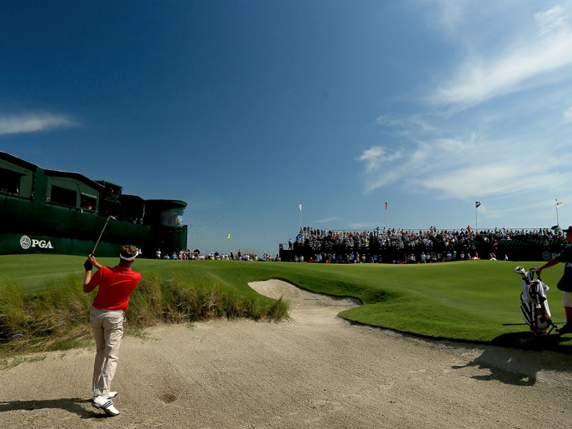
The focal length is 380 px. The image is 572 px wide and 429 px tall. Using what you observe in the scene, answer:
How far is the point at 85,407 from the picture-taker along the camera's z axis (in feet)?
19.1

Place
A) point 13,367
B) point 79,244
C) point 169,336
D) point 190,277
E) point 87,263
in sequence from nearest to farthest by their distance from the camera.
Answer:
point 87,263 → point 13,367 → point 169,336 → point 190,277 → point 79,244

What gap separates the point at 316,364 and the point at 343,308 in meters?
7.13

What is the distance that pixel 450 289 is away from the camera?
16.8m

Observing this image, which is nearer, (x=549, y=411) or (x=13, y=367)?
(x=549, y=411)

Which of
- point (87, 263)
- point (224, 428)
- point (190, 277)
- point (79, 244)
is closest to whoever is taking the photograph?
point (224, 428)

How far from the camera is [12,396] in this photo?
243 inches

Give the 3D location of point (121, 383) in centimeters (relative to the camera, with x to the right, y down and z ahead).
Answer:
(-268, 278, 657)

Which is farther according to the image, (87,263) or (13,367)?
(13,367)

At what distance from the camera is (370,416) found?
5237 millimetres

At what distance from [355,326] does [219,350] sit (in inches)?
154

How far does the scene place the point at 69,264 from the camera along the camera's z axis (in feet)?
66.4

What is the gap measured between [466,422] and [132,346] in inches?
262

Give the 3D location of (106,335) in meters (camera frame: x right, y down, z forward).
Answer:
(-2.60, 1.77, 5.87)

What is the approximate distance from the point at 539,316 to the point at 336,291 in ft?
31.9

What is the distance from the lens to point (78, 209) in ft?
98.5

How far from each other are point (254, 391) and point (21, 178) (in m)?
25.8

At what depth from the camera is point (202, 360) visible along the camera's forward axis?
7792mm

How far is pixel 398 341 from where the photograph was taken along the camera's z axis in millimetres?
8763

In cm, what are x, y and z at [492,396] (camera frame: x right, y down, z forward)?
(325, 286, 565)

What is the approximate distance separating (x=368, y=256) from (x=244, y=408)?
3466 cm

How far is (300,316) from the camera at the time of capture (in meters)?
13.0

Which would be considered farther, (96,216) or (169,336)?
(96,216)
